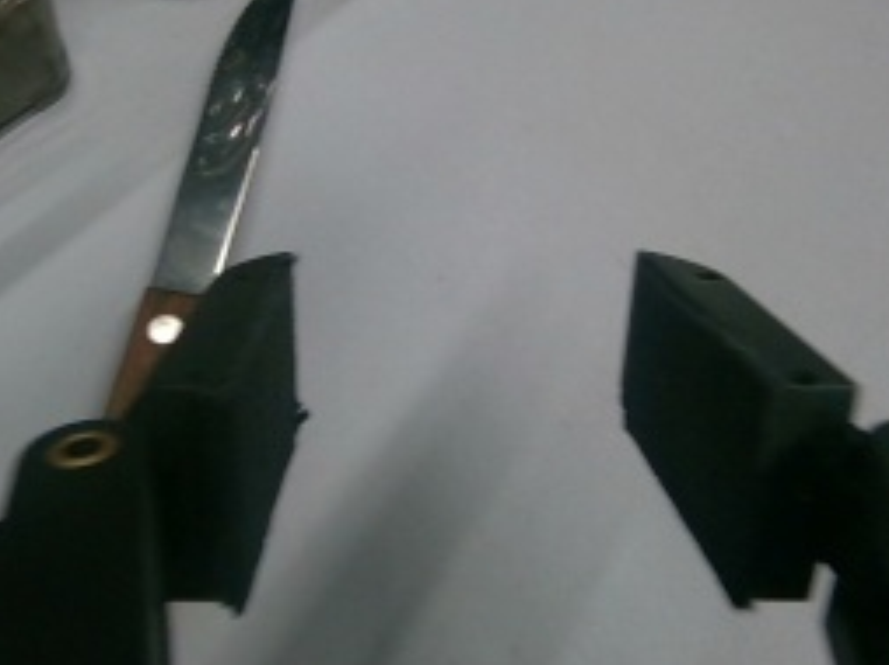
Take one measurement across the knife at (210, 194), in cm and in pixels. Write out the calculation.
Real size ~ 1.5 cm
Edges: (181, 185), (244, 206)
Size in the image = sqrt((244 - 181)**2 + (206 - 185)**2) = 66 px
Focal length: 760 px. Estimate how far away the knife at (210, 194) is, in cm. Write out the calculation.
Distance = focal length * real size / size in the image = 760 * 1.5 / 66 = 17.3 cm
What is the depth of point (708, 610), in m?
0.13
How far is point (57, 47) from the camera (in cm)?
16.8
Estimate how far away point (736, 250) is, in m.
0.18
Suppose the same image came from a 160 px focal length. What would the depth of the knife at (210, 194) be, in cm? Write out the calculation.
Distance = focal length * real size / size in the image = 160 * 1.5 / 66 = 3.6 cm
